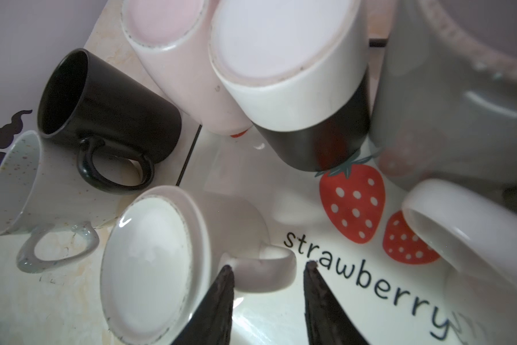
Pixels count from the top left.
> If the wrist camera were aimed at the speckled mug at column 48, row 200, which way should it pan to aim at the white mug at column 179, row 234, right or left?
right
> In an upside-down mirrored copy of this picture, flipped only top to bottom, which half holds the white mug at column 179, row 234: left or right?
left
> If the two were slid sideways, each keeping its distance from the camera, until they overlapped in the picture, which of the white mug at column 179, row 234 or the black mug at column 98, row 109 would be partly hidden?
the black mug
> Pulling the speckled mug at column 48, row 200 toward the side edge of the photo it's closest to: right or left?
left
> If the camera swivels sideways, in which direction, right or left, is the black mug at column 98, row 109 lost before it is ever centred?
right
